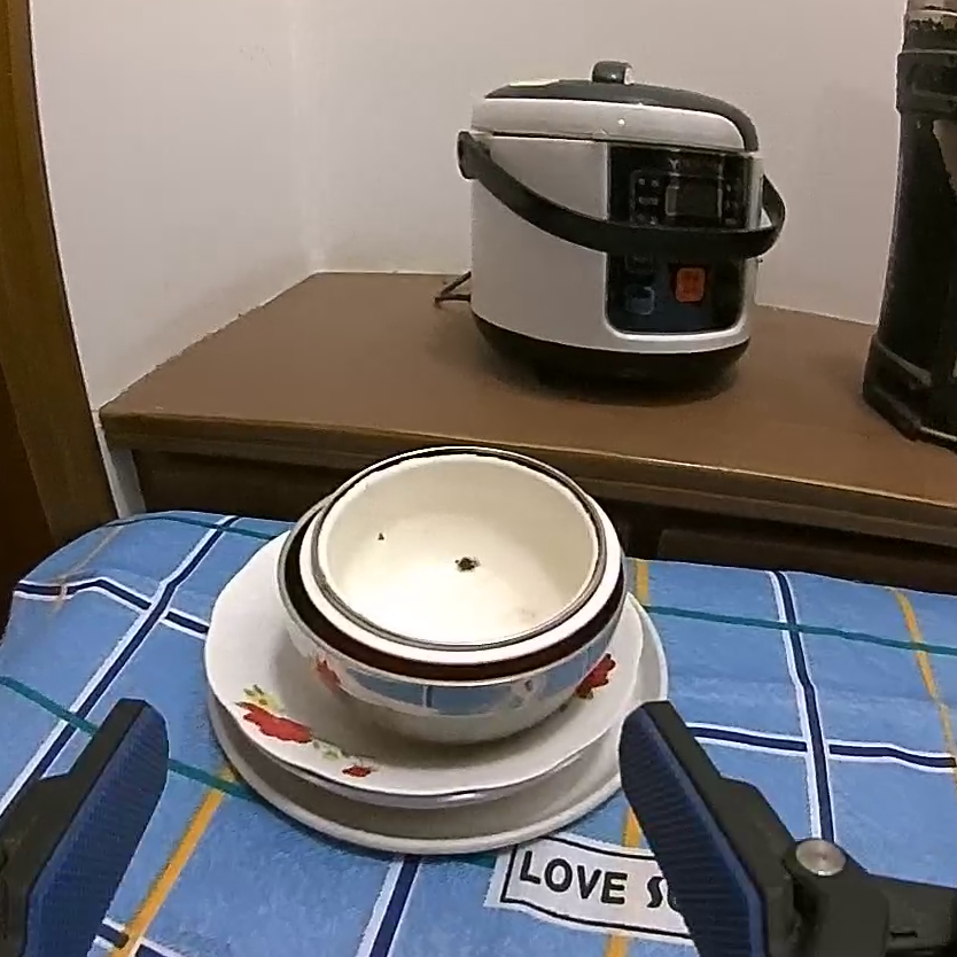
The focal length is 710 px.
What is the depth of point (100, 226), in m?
0.42
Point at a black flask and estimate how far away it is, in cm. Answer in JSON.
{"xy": [952, 312], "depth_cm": 32.7}
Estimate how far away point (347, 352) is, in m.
0.53
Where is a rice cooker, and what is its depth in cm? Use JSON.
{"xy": [627, 209], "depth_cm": 36.1}
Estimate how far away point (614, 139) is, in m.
0.34
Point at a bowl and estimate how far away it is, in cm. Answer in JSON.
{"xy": [436, 555], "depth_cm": 29.8}
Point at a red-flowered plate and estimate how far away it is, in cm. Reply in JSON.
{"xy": [289, 716], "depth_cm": 25.4}
